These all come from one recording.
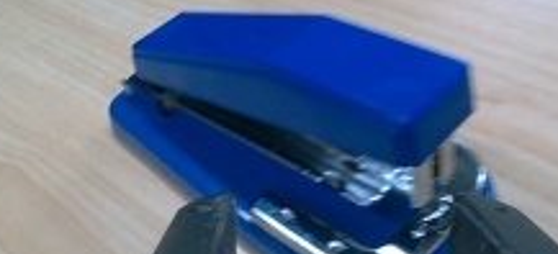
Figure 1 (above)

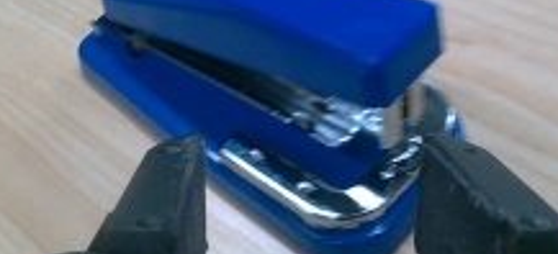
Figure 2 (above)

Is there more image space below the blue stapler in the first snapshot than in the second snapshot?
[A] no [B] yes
[A]
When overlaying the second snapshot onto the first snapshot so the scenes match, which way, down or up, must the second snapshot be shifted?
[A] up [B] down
[B]
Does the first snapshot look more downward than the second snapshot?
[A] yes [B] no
[B]
